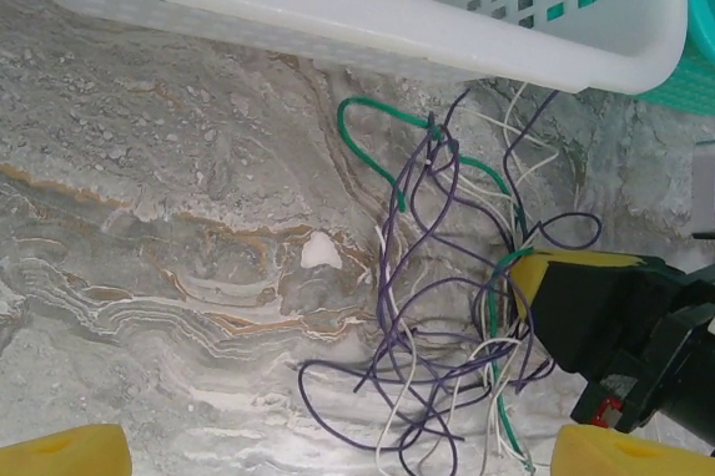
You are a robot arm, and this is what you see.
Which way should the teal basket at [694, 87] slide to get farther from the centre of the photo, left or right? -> Right.
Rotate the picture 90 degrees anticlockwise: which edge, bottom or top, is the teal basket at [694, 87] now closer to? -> Top.
